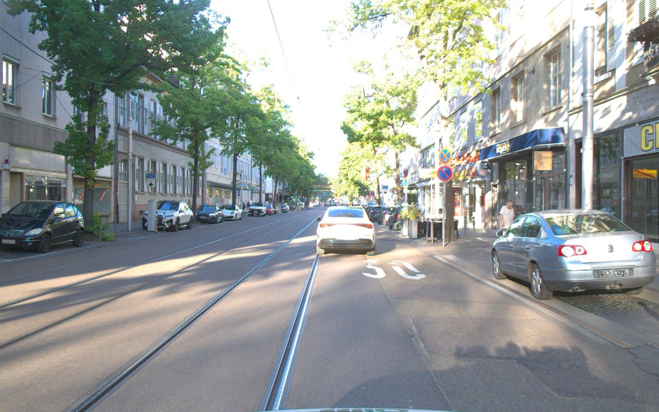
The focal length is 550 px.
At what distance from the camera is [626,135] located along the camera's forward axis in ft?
51.9

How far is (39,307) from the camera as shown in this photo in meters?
8.72

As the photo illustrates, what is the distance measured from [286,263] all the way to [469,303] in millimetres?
6717

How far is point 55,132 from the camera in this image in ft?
93.3

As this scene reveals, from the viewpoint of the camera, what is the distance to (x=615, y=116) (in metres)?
16.8

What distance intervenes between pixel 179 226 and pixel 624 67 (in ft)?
80.3

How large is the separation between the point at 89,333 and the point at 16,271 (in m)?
8.40

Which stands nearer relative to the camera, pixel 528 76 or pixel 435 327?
pixel 435 327

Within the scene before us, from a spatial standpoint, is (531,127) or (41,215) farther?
(531,127)

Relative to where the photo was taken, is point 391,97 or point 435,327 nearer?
point 435,327

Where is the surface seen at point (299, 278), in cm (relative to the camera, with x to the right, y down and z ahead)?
(-74, 151, 1162)

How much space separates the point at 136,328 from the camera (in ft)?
23.2

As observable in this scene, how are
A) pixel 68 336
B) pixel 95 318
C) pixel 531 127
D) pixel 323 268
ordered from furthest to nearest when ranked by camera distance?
1. pixel 531 127
2. pixel 323 268
3. pixel 95 318
4. pixel 68 336

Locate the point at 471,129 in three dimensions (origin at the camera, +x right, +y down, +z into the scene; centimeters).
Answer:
(856, -437, 3483)

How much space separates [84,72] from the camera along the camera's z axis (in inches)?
989

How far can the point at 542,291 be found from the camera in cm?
976

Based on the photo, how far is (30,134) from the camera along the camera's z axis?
2611 centimetres

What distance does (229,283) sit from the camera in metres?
11.0

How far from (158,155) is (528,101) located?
3096 centimetres

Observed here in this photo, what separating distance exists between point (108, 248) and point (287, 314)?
48.7 ft

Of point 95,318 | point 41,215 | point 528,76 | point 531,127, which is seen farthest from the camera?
point 528,76

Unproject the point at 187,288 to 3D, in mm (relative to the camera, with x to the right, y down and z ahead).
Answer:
(-2759, 1524, 10359)

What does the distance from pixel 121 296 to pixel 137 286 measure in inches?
41.5
